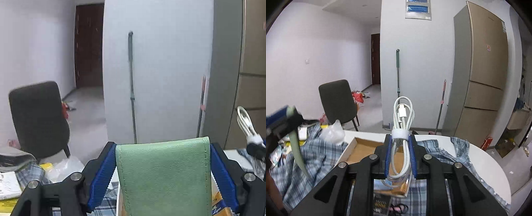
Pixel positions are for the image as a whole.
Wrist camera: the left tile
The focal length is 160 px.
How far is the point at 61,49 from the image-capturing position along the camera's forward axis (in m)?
3.005

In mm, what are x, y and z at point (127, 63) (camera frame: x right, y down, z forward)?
(-50, -369, 1301)

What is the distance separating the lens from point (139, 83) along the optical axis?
4.470 feet

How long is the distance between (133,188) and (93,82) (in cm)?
410.7

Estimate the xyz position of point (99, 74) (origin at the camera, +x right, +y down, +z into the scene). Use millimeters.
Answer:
(-853, -823, 3945)

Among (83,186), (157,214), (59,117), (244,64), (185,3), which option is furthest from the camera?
(185,3)

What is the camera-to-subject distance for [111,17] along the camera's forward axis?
116.6 cm

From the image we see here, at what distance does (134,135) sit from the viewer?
1.523 meters

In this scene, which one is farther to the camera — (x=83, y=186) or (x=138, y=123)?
(x=138, y=123)

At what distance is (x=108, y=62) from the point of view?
51.09 inches

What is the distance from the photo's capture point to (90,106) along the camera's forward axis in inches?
119.55

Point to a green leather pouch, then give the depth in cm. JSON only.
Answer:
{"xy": [167, 190], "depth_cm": 10.4}

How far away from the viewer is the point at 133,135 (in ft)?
5.046

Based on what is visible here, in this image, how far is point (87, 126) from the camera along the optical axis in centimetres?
230.8

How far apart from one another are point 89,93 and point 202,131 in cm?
284.3

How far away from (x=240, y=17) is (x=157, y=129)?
1.188 metres

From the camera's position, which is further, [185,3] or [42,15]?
[42,15]

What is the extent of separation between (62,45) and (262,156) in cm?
363.4
